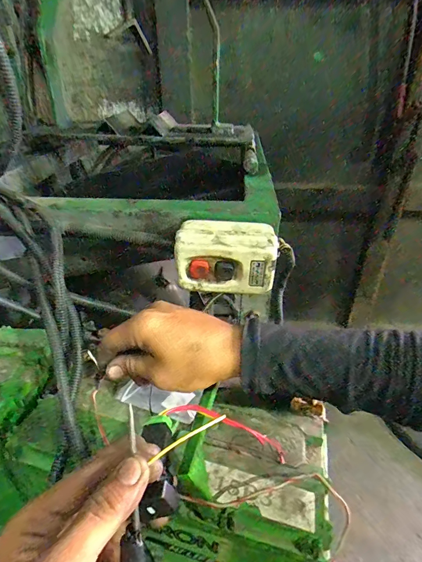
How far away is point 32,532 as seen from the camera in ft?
0.603

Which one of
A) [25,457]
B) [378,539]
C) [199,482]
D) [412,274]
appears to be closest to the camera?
[199,482]

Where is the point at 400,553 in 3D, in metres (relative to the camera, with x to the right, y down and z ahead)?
(0.416, 0.600, 0.722)

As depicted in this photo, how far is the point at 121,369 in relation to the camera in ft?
0.991

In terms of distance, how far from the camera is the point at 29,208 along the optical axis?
35.4 centimetres

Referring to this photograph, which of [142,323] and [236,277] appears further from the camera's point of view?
[236,277]

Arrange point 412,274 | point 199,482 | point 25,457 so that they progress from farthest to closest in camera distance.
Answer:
point 412,274 > point 25,457 > point 199,482

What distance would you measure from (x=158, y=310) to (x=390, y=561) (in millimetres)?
840

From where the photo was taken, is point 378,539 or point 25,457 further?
point 378,539

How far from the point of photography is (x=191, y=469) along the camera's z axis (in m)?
0.248

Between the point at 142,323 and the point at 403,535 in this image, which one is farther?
the point at 403,535

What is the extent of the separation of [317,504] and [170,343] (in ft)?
0.574

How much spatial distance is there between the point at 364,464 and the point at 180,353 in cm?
85.6

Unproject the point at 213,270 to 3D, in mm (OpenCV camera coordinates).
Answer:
(3, -11, 330)

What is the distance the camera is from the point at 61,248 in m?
0.364

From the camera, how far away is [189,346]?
0.870 ft

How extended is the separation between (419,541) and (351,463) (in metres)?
0.192

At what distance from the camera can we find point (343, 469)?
850 millimetres

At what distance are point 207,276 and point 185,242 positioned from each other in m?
0.043

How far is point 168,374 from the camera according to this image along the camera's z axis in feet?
0.890

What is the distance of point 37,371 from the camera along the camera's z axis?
39.3 centimetres

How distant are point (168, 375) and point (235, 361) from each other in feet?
0.185

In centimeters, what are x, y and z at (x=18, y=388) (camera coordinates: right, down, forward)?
(-21.9, 12.2, 37.3)
